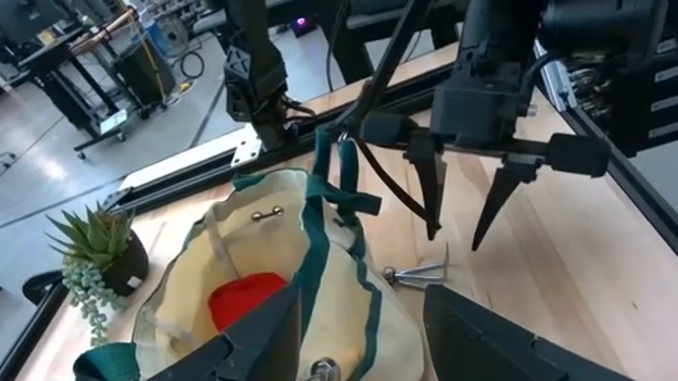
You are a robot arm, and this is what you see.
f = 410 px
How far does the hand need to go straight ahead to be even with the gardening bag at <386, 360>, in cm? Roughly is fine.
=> About 12 cm
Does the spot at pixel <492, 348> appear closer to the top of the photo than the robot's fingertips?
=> No
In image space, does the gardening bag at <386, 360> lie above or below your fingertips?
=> Below
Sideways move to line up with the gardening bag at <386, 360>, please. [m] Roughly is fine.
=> Right by 0.03 m
